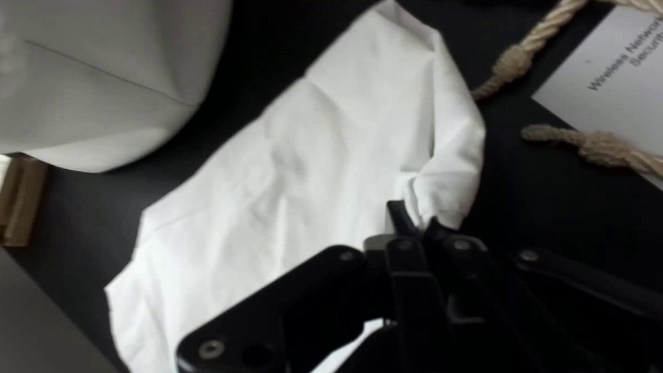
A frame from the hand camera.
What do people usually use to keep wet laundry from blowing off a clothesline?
Clothespins

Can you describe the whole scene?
A white cloth is spread on a dark surface, with a black gripper reaching in from the bottom to its folded edge. A large pale object sits at the upper left, and a small brown item is at the left edge. On the right are pieces of tan twisted rope with knotted ends and a white paper with printed words.

When you look at this picture and think about how far things are from the camera, which would you say is nearer, pixel [194, 205] or pixel [357, 134]?
Pixel [357, 134]

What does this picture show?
A black robotic gripper is at the edge of a white cloth lying on a dark surface, with rope and a printed paper nearby.

If I'm looking through this camera, how far away is pixel [126, 27] (m)?
0.288 m

Estimate depth: the white cloth at [331, 147]. Answer in m.
0.266 m

i need the depth for pixel [243, 206]
Answer in m.
0.288 m

